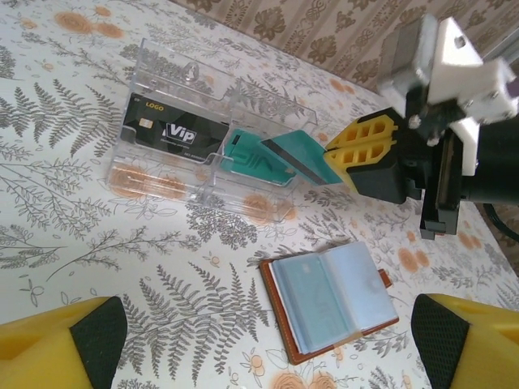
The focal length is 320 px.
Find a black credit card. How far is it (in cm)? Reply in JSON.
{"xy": [168, 129], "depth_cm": 30.0}
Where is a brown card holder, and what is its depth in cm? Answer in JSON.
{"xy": [296, 358], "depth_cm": 29.5}
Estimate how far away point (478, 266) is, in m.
0.580
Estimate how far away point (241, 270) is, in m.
0.323
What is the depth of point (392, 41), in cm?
16.1
